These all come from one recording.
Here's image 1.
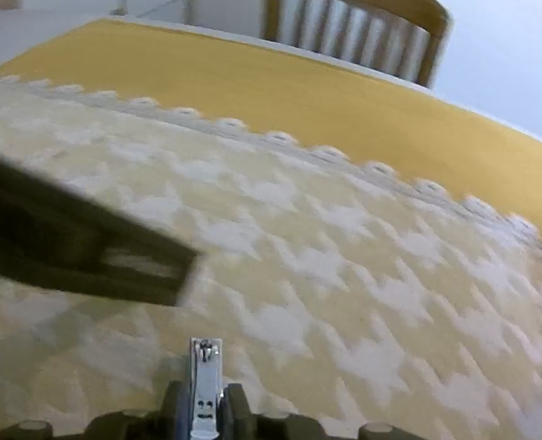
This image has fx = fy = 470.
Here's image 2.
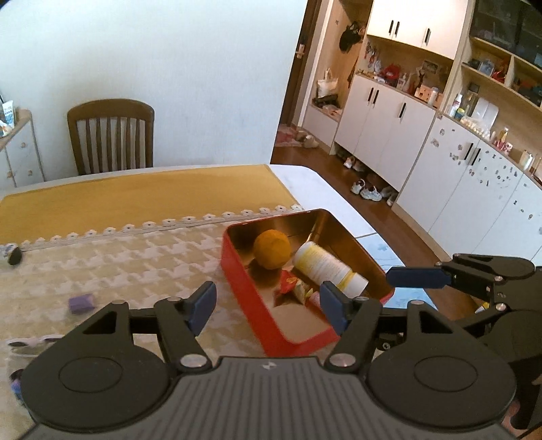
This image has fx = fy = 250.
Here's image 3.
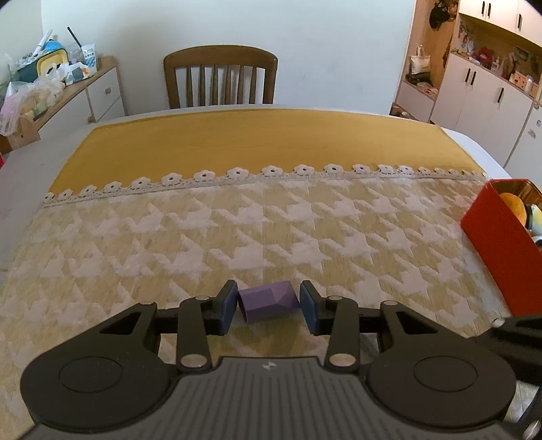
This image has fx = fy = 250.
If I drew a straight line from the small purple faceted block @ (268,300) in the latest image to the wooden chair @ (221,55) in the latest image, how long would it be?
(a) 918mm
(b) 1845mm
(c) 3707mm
(a) 918mm
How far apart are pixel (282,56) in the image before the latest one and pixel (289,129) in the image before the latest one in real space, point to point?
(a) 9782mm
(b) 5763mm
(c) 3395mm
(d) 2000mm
(d) 2000mm
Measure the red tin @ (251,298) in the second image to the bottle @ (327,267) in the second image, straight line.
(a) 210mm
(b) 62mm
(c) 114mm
(c) 114mm
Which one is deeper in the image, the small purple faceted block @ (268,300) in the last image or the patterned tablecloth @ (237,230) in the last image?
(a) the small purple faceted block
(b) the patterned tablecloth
(b) the patterned tablecloth
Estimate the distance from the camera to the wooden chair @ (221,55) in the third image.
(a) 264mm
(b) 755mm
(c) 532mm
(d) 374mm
(b) 755mm
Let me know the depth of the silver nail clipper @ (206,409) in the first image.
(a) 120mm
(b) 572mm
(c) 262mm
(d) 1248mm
(a) 120mm
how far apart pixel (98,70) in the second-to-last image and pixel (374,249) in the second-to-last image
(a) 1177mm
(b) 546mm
(a) 1177mm
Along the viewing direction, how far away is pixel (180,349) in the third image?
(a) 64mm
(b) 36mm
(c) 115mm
(a) 64mm
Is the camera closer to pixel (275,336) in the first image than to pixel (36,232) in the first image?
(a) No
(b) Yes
(a) No
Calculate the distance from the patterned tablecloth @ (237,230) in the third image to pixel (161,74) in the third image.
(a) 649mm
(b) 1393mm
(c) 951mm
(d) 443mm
(c) 951mm
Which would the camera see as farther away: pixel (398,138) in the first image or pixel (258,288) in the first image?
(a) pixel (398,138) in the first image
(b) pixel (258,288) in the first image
(a) pixel (398,138) in the first image
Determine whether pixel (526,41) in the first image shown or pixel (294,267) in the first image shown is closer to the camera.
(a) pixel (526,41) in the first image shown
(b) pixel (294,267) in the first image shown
(b) pixel (294,267) in the first image shown
